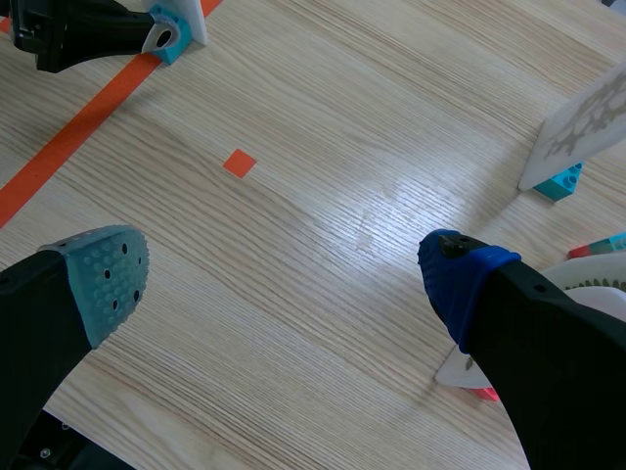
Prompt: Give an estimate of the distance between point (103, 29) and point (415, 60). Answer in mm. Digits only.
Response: 262

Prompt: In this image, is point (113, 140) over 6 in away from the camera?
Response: yes

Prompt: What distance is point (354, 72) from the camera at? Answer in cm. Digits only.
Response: 34.7

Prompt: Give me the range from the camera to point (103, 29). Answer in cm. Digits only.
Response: 24.2

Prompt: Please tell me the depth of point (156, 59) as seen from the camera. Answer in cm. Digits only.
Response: 31.8

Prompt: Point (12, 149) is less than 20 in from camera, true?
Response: yes

